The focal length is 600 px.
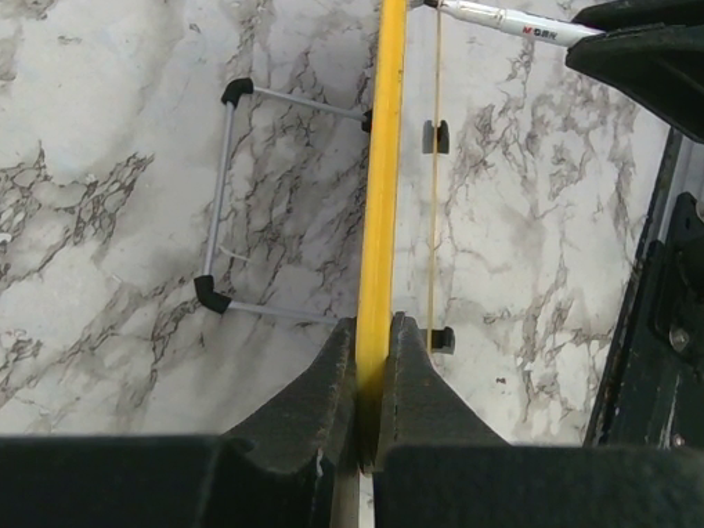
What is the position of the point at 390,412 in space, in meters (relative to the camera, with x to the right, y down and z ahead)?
(0.006, 0.021, 0.086)

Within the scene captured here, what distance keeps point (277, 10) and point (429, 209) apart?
185 millimetres

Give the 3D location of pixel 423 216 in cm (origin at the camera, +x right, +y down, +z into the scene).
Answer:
(5.5, -3.6, 45.1)

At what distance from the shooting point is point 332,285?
0.398 metres

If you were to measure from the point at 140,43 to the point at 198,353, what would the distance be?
19.7 centimetres

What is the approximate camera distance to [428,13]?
52.5 centimetres

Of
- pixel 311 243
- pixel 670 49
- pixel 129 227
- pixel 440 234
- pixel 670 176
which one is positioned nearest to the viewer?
pixel 670 49

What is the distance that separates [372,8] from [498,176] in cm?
17.4

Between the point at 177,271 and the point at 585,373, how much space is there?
1.094 ft

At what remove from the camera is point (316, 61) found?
447 millimetres

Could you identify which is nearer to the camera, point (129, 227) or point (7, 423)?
point (7, 423)

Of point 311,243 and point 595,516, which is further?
point 311,243

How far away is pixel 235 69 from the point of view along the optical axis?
0.412 meters

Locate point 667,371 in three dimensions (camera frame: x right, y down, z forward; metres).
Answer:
(0.292, 0.100, 0.530)

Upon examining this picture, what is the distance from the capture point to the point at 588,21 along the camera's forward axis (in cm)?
25.1

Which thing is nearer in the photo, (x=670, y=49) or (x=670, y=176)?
(x=670, y=49)

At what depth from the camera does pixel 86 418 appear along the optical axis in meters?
0.309

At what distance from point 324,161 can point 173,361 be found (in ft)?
0.563

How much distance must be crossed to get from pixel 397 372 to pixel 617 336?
0.476 meters

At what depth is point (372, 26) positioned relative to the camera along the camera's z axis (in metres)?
0.487

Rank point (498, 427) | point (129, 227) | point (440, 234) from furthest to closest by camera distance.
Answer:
point (440, 234), point (498, 427), point (129, 227)

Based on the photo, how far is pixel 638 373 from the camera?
50.9 cm

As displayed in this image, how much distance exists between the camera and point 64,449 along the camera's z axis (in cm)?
3.5
